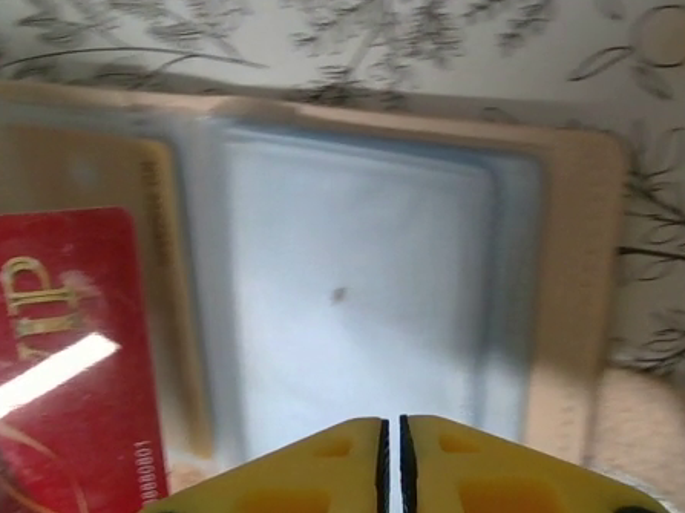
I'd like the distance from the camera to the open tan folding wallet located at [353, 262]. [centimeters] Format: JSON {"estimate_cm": 11.4}
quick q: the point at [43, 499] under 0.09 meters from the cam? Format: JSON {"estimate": false}
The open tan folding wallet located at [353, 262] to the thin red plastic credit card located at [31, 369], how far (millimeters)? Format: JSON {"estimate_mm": 68}
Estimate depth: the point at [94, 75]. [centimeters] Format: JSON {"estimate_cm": 14.4}
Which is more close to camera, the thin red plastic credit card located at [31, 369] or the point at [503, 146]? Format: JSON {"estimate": "point at [503, 146]"}
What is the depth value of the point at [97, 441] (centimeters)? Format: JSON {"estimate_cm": 13.4}
